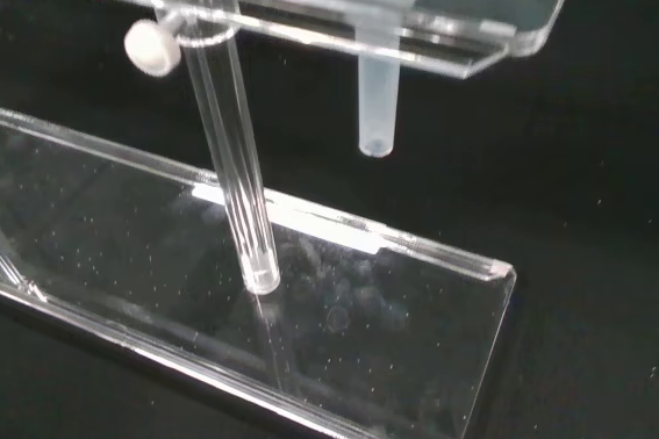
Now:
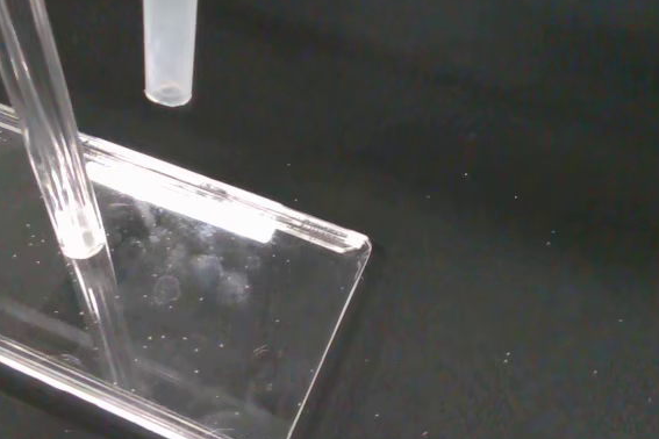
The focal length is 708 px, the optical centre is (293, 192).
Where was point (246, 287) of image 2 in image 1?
[407, 315]
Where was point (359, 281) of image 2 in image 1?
[508, 306]
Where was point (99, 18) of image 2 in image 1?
[250, 80]
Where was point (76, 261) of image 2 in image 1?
[258, 296]
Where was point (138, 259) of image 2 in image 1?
[310, 293]
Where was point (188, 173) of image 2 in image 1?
[342, 214]
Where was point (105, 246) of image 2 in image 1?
[281, 283]
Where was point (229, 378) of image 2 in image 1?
[400, 394]
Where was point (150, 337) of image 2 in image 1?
[329, 360]
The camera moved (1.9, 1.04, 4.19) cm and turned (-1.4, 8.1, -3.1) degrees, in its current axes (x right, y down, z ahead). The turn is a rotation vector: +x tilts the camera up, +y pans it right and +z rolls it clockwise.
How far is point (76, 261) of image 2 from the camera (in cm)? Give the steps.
In image 1: (258, 296)
Lens distortion: small
Without the rotation = (258, 296) rotated by (1.4, -8.1, 3.1) degrees = (151, 275)
Parallax in x = 151 - 76 = 75 px
Pixels from centre = 151 - 293 = -142 px
Depth = (focal length * move right - pixels from centre * move ahead) / parallax = (708 * 1.9 - (-142) * 4.19) / 75 = (1345.2 - (-594.98)) / 75 = 1940.18 / 75 = 25.9 cm
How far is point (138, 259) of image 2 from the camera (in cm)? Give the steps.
In image 1: (310, 293)
Lens distortion: small
Without the rotation = (310, 293) rotated by (1.4, -8.1, 3.1) degrees = (205, 274)
Parallax in x = 205 - 138 = 67 px
Pixels from centre = 205 - 293 = -88 px
Depth = (focal length * move right - pixels from centre * move ahead) / parallax = (708 * 1.9 - (-88) * 4.19) / 67 = (1345.2 - (-368.72)) / 67 = 1713.92 / 67 = 25.6 cm
